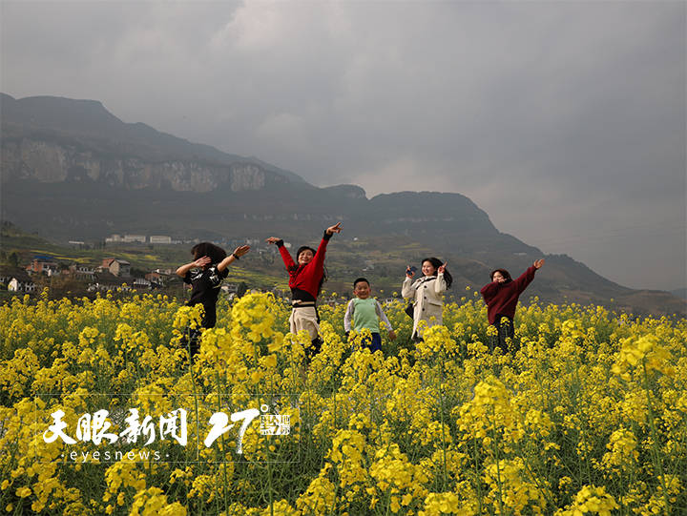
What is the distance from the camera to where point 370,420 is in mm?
4062

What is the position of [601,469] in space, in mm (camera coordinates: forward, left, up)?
(3246, -2319, -1903)

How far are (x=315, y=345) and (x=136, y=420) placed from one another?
302 cm

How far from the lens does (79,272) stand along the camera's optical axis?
2012 cm

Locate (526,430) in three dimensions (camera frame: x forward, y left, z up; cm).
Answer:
(345, -174, -165)

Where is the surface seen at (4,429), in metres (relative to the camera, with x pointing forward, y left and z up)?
(3.65, 3.42, -1.73)

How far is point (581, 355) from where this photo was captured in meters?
8.27

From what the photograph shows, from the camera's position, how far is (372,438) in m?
3.46

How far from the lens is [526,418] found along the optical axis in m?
3.35

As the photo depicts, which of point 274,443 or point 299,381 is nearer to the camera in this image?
point 274,443

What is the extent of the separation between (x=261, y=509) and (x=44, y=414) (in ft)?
7.72

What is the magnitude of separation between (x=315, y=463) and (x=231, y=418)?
42.2 inches

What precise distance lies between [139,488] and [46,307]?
11335mm

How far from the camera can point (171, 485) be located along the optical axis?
10.8 ft

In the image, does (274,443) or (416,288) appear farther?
(416,288)

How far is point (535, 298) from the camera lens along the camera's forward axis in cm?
1339

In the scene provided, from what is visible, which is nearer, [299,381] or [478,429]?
[478,429]

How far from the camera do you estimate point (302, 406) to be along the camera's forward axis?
4129 millimetres

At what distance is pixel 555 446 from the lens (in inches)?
131

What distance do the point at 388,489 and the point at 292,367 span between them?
249cm

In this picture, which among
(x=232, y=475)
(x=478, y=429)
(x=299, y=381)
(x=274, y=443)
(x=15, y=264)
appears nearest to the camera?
(x=478, y=429)

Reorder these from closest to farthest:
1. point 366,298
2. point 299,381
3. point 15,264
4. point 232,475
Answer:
point 232,475
point 299,381
point 366,298
point 15,264

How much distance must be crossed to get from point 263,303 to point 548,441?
3.49 m
